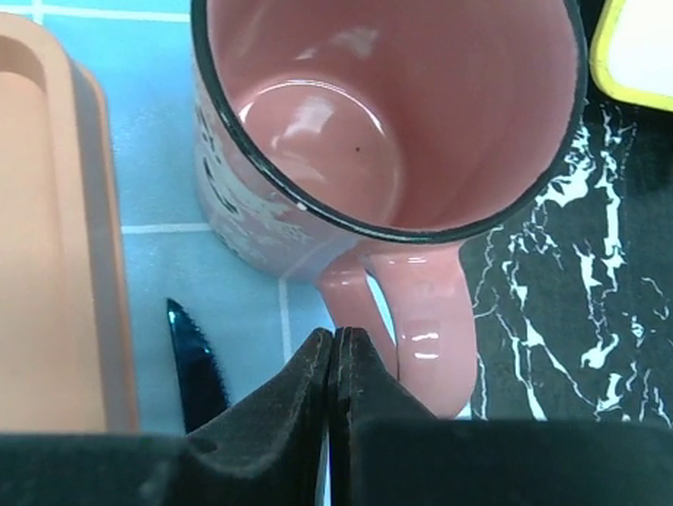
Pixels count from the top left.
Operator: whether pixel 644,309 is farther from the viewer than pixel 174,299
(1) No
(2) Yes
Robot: (2) Yes
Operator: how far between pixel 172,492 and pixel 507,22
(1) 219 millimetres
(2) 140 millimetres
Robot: (2) 140 millimetres
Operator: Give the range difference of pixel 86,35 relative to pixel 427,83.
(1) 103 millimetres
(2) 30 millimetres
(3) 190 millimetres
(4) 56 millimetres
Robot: (2) 30 millimetres
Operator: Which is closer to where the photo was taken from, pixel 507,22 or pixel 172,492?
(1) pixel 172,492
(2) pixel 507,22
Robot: (1) pixel 172,492
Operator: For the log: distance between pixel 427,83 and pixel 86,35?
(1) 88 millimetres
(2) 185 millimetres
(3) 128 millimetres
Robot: (3) 128 millimetres
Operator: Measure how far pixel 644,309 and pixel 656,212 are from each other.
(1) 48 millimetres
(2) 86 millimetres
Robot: (1) 48 millimetres
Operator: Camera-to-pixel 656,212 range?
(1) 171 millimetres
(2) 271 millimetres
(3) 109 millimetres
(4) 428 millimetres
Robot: (2) 271 millimetres
